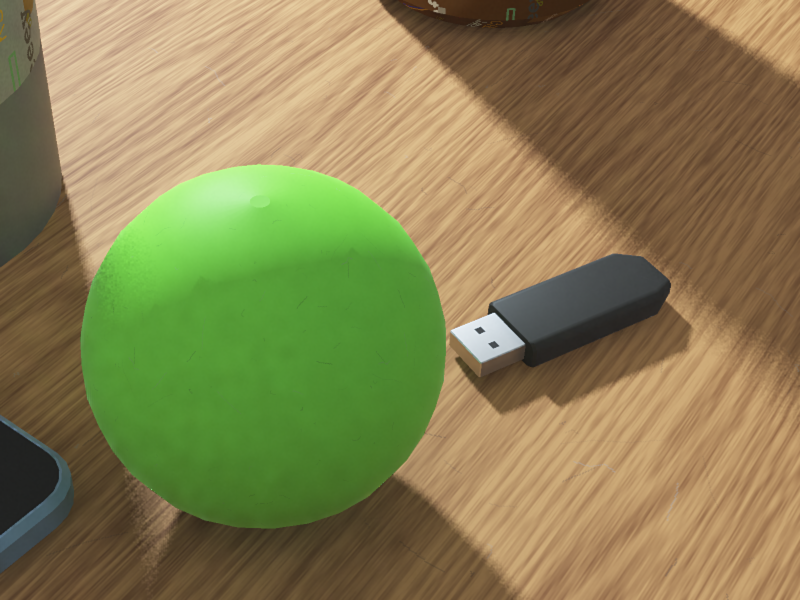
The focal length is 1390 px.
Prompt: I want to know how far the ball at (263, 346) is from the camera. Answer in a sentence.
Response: The camera is separated from the ball at (263, 346) by 8.8 inches.

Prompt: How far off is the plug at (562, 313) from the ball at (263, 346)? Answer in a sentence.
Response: The distance from the ball at (263, 346) to the plug at (562, 313) is 4.0 inches.

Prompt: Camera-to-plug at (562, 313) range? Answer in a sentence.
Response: The plug at (562, 313) appears at a camera distance of 12.0 inches.

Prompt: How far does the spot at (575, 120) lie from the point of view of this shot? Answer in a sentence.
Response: From where the picture was taken, the spot at (575, 120) is about 14.8 inches away.

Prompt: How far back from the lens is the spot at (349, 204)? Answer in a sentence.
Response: From the viewpoint of this photo, the spot at (349, 204) is 9.5 inches away.

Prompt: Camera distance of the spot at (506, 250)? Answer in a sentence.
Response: Measured from the camera, the spot at (506, 250) is 13.1 inches away.

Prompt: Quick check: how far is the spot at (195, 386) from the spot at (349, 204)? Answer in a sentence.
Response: Taking depth into account, the spot at (195, 386) and the spot at (349, 204) are 1.7 inches apart.

